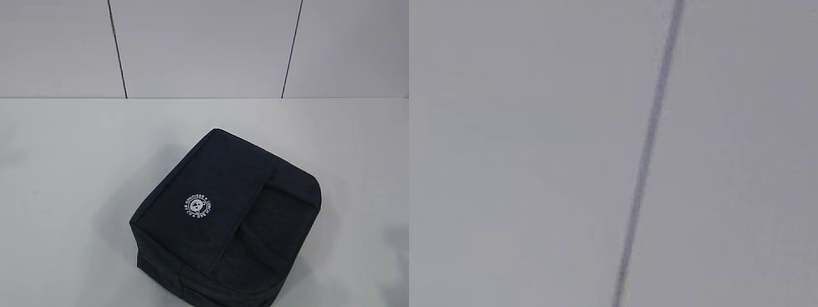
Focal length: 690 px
(1) Tell me how far into the scene the surface at (528, 171) sits, measured from the camera. (Unit: inches) Roughly is fine. Leave out the unit.
Solution: 21
(2) I want to know how far the panelled grey wall at (421, 125) is from the camera. (Unit: inches) Roughly is fine. Leave out the unit.
Solution: 19
(3) Quick one: depth of the surface at (789, 41) in inches? Roughly is fine. Leave out the unit.
Solution: 21
